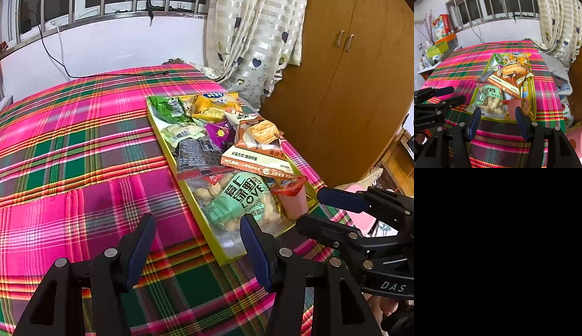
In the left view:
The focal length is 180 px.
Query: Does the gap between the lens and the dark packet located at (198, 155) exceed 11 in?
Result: no
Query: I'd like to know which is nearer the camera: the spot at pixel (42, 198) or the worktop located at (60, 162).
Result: the spot at pixel (42, 198)
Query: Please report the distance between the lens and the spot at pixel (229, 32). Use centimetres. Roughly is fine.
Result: roughly 64 cm
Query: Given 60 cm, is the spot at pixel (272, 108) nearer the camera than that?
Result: no
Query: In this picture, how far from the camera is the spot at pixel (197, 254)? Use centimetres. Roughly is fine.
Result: roughly 17 cm
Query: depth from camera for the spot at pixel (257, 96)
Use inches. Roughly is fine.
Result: roughly 38 in
